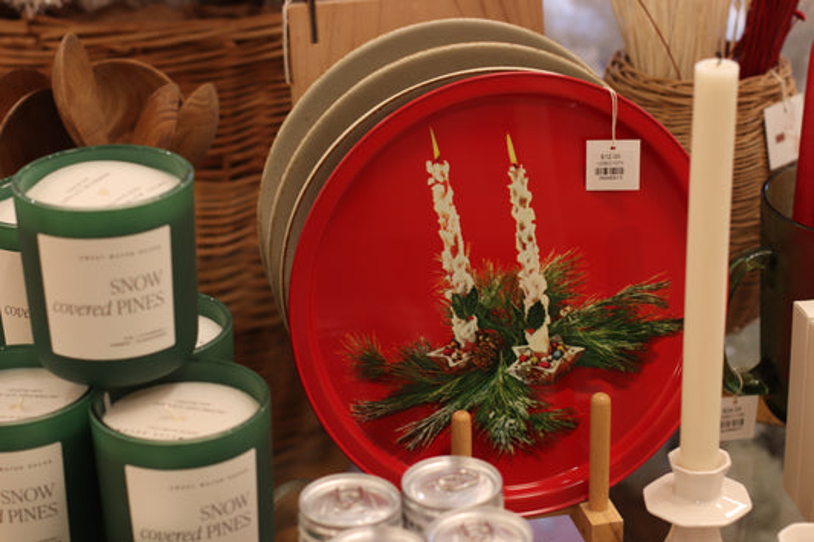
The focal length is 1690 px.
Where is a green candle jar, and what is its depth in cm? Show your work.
Pixel: (110, 261)
Edge pixels: (98, 148), (122, 383)
Size in the image = sqrt((122 - 98)^2 + (383 - 148)^2) = 236 px
Actual size ≈ 12.6 cm
Distance = focal length * actual size / size in the image = 1690 * 12.6 / 236 = 90.2 cm
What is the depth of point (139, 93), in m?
1.114
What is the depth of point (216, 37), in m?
1.155
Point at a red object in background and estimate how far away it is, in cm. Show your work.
Pixel: (405, 267)
Edge pixels: (329, 432), (640, 109)
Size in the image = sqrt((640 - 329)^2 + (432 - 109)^2) = 448 px
Actual size ≈ 28.6 cm
Distance = focal length * actual size / size in the image = 1690 * 28.6 / 448 = 107.9 cm
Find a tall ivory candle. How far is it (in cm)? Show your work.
Pixel: (706, 260)
Edge pixels: (697, 467), (715, 58)
Size in the image = sqrt((715 - 697)^2 + (467 - 58)^2) = 409 px
Actual size ≈ 21.9 cm
Distance = focal length * actual size / size in the image = 1690 * 21.9 / 409 = 90.5 cm
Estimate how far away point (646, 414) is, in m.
1.111
